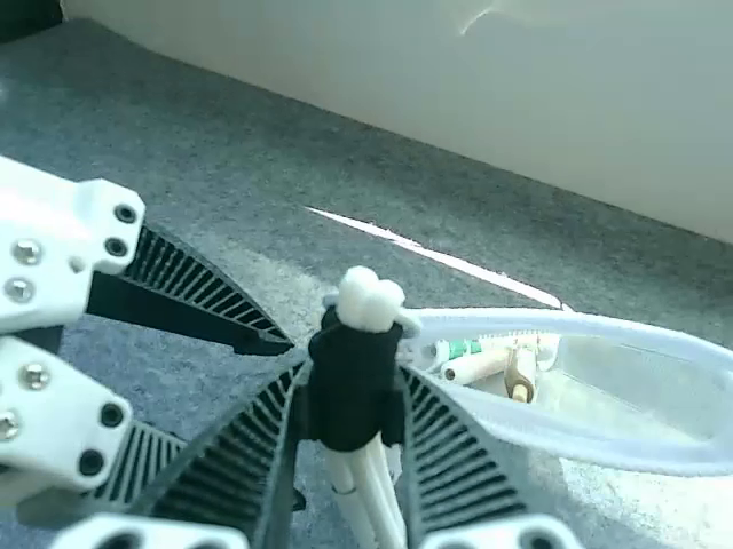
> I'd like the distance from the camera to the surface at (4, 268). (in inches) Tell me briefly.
The depth of the surface at (4, 268) is 4.0 in.
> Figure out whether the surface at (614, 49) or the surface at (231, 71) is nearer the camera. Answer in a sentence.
Of the surface at (231, 71) and the surface at (614, 49), the lower depth value goes to the surface at (614, 49).
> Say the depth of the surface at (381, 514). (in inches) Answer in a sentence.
The range from the camera to the surface at (381, 514) is 4.9 in.
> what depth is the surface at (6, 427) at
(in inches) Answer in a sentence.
Seen from the camera, the surface at (6, 427) lies at a depth of 3.7 in.
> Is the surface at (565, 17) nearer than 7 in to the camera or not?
No
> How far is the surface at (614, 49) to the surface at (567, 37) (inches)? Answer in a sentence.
Taking depth into account, the surface at (614, 49) and the surface at (567, 37) are 1.5 in apart.
